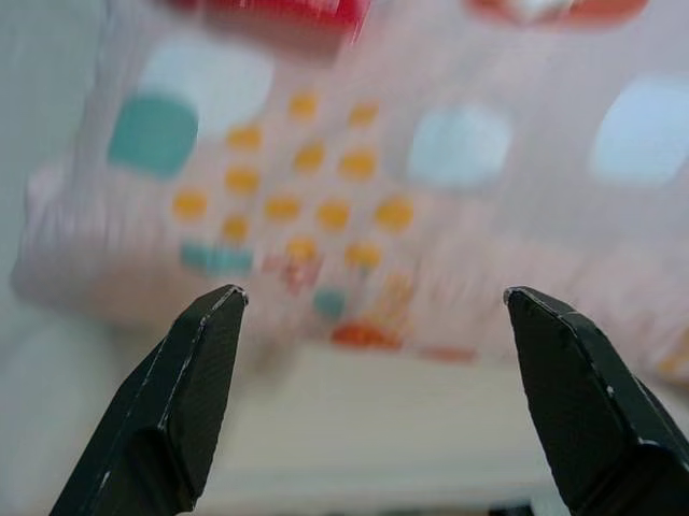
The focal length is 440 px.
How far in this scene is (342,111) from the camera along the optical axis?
0.197m

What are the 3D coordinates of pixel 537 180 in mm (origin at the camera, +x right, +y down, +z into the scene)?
(81, -31, 183)

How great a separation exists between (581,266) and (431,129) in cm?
8.8

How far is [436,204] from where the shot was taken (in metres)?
0.192

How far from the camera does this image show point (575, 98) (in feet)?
0.594

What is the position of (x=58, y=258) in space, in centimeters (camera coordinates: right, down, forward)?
(-15.6, 0.3, 23.5)

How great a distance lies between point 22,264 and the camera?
0.810 ft

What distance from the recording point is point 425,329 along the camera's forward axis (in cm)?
21.4

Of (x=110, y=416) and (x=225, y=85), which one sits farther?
(x=225, y=85)

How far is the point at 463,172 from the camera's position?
188 mm

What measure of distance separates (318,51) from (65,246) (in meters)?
0.167

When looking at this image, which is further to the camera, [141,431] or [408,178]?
[408,178]

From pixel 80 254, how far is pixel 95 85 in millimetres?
96

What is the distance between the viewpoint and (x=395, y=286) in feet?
0.671

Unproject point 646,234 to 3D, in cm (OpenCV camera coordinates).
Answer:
(12.5, -0.7, 17.9)

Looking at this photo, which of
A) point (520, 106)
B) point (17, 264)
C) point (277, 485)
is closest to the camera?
point (520, 106)

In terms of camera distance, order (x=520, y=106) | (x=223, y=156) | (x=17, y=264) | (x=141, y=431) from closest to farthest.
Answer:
1. (x=141, y=431)
2. (x=520, y=106)
3. (x=223, y=156)
4. (x=17, y=264)

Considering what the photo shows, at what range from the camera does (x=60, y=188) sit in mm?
239

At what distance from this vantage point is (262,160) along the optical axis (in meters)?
0.204

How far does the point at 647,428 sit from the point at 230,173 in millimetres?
185

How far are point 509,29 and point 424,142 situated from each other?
0.200 feet

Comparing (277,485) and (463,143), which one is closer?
(463,143)

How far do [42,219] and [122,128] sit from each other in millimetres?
72
